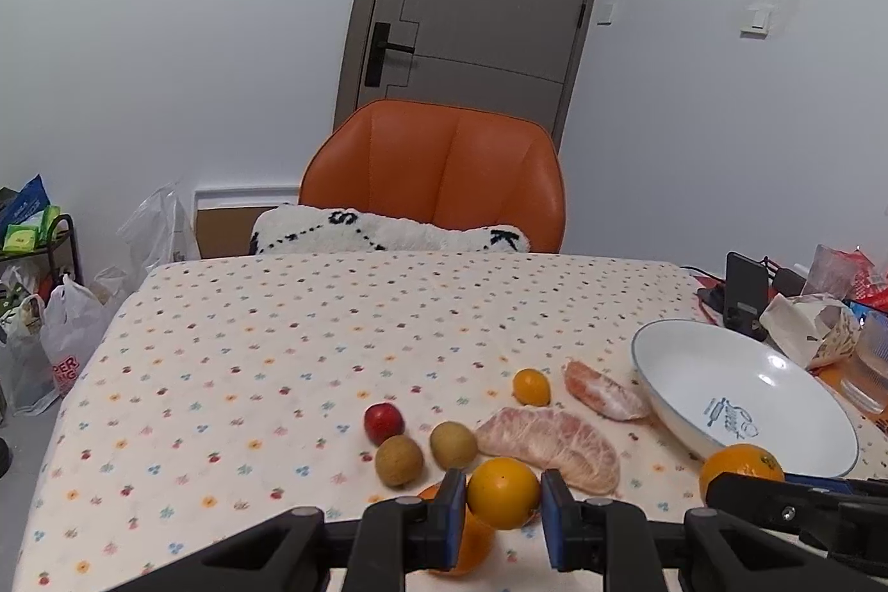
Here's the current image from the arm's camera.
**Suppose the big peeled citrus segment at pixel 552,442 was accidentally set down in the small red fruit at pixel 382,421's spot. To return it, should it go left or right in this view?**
Right

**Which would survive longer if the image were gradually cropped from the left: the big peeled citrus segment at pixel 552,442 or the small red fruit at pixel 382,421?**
The big peeled citrus segment

